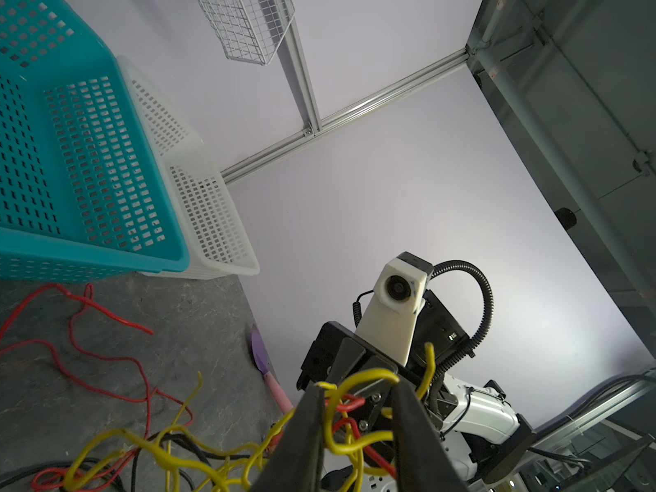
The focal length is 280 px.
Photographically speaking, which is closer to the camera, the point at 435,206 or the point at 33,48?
the point at 33,48

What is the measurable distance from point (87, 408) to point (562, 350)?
39.31 inches

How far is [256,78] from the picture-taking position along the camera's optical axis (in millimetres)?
661

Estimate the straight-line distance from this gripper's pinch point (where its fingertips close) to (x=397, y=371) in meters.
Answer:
0.125

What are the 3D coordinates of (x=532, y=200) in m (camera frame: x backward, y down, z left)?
(-0.801, -0.132, -0.637)

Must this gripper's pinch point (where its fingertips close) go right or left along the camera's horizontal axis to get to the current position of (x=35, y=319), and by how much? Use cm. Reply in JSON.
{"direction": "left", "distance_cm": 28.0}

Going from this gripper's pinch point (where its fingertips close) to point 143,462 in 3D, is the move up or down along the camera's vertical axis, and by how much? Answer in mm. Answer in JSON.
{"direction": "down", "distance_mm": 165}

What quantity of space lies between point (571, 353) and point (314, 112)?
968 mm

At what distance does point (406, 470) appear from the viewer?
0.216ft

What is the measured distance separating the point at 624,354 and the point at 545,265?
0.988 ft

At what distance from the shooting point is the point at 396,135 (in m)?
0.884

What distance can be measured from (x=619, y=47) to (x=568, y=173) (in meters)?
0.991

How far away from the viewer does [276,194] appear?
89.7cm

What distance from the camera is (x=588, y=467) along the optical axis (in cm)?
53.0

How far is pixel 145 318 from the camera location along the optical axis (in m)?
0.413

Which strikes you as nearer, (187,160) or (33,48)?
(33,48)

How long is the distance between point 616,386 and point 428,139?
822mm

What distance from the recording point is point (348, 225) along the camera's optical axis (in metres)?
0.854

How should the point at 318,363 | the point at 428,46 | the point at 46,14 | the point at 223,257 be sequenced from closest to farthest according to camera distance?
the point at 318,363, the point at 46,14, the point at 223,257, the point at 428,46

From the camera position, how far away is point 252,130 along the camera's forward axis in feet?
2.626

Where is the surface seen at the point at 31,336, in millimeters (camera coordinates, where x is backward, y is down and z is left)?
(-278, 76, 266)

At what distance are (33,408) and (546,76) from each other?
3667mm

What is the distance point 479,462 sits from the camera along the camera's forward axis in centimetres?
43.1

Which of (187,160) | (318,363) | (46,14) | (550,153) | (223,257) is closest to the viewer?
(318,363)

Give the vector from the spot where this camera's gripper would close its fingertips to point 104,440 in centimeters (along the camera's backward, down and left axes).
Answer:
(-19.8, 12.6, 22.2)

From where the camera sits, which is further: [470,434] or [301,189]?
[301,189]

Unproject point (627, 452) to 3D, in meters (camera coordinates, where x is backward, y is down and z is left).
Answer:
(-0.501, 0.386, -0.598)
